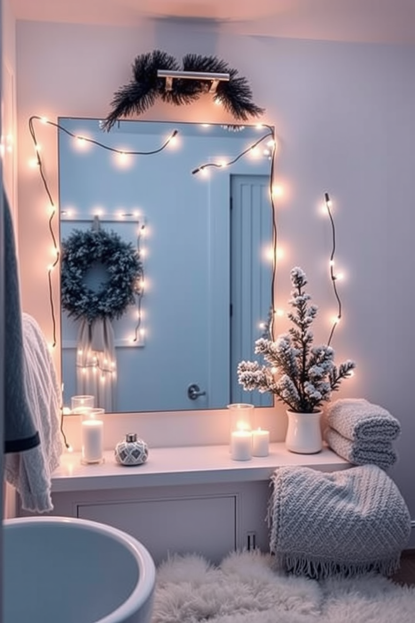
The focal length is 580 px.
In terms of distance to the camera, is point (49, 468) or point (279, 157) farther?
point (279, 157)

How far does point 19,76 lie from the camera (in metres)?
2.32

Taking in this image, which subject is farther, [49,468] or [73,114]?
[73,114]

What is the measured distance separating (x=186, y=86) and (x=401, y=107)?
983mm

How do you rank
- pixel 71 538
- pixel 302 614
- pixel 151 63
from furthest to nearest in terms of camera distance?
pixel 151 63
pixel 302 614
pixel 71 538

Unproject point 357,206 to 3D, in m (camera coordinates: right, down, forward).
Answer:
(0.67, -0.47, 2.56)

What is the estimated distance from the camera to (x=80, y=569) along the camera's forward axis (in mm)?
1491

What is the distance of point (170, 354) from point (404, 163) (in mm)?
1355

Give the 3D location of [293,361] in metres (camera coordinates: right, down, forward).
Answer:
(0.35, 0.20, 2.35)

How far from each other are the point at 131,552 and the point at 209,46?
2.01m

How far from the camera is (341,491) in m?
2.12

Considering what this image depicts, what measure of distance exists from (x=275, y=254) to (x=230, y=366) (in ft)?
1.72

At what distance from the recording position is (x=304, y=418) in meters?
2.36

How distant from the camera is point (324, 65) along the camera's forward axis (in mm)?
2523

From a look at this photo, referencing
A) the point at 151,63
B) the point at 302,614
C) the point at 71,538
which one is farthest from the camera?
the point at 151,63

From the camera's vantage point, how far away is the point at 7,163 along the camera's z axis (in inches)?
82.8

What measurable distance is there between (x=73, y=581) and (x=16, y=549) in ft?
0.56

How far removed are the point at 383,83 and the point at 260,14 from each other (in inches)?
25.7

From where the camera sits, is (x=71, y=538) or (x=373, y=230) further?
(x=373, y=230)

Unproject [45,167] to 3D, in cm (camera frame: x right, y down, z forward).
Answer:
(-66, -58, 234)

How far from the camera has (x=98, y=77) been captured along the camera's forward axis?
237cm

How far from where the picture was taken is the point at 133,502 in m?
2.25

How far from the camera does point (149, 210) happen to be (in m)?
2.41
